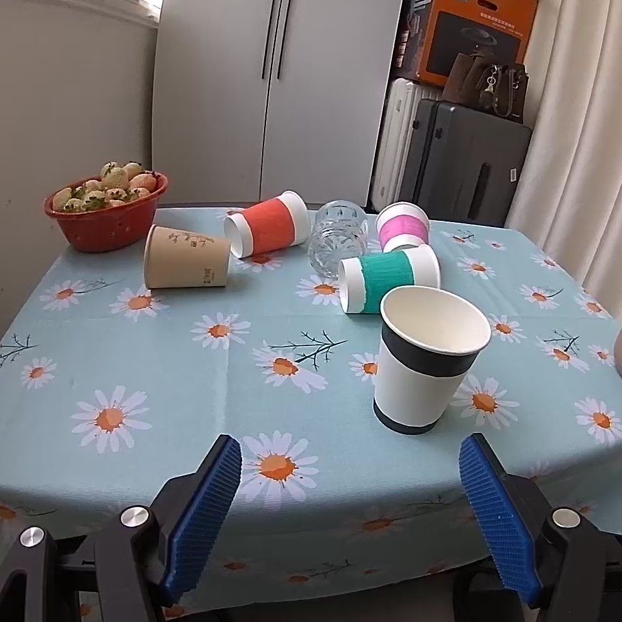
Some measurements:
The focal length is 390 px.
(1) Would pushing the black-banded white cup at (436, 332) to the left, as seen from the camera, move it toward the orange-sleeved cup at (273, 224)?
Solution: yes
(2) Suppose the planner flips the frame vertically. Which side, right or left, holds the black-banded white cup at (436, 332)?
Solution: right
(3) On the horizontal interval spanning the centers of the orange-sleeved cup at (273, 224) and the teal-sleeved cup at (367, 278), which end, right or left, is the teal-sleeved cup at (367, 278) at?
Solution: right
(4) If the true camera distance of the black-banded white cup at (436, 332) were mistakenly recorded as the distance of the orange-sleeved cup at (273, 224), would the recorded value for the orange-sleeved cup at (273, 224) be too low or too high?
Solution: too low
